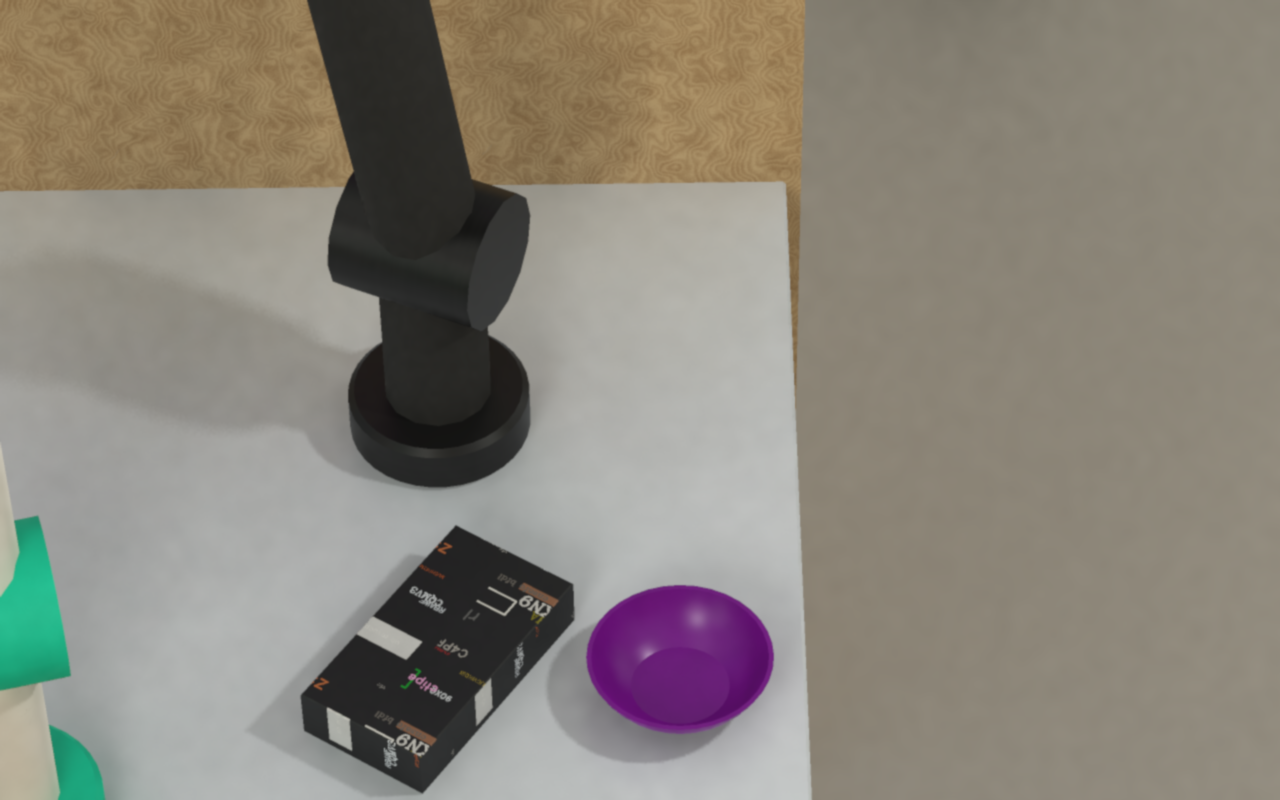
The distance between the camera and the bowl at (680, 658) comes out to 2.70 m.
The estimated distance from the box at (438, 658) to the bowl at (680, 658) is 0.15 m.
The box at (438, 658) is at a depth of 2.67 m.
Compared with the point at (767, 461), the point at (1193, 76) is farther from the lens by 1.20 m.
Measured from the camera, the point at (811, 651) is 3.57 m away.
The 3D distance between the point at (853, 394) and the point at (464, 727) comes to 1.15 m.
The depth at the point at (654, 724) is 2.64 m.
The depth at the point at (464, 727) is 2.65 m.
